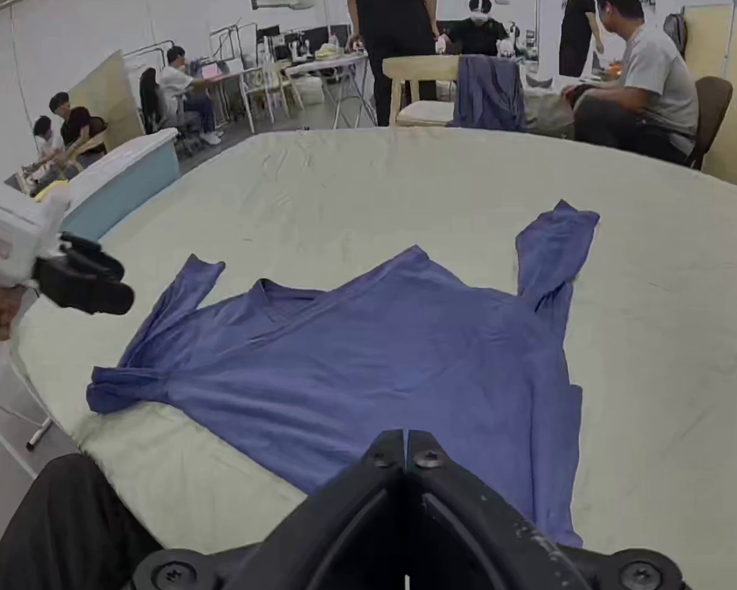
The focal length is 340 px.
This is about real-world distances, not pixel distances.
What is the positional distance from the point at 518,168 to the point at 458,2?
767.4cm

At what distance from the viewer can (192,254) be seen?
60.6 cm

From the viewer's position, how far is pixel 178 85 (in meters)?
2.835

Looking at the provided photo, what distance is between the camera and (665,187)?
577 mm

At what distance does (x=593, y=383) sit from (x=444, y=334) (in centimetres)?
17.8

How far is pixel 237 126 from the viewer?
4.020 m

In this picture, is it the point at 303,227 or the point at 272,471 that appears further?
the point at 303,227

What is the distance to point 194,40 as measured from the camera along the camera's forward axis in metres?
3.586

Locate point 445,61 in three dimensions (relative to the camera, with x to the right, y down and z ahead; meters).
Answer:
(0.248, -0.832, 0.990)

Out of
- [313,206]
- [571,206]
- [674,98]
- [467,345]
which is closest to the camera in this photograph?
[467,345]

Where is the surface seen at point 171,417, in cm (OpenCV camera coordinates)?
(-24.1, 14.6, 35.1)

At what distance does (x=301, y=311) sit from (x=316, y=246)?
0.500ft

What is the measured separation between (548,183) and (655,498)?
0.627m

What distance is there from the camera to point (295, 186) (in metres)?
0.766

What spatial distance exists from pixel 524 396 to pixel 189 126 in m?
4.118

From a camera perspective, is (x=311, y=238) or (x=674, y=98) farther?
(x=674, y=98)

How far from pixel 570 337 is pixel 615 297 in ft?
0.363

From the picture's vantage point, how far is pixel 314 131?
112.7 centimetres

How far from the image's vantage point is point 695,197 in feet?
1.753

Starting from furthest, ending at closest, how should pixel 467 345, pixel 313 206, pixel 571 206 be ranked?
1. pixel 313 206
2. pixel 571 206
3. pixel 467 345

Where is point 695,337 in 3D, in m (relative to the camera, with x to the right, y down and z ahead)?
(0.415, 0.059, 0.291)

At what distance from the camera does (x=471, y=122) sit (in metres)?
1.079

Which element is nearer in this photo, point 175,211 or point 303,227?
point 303,227
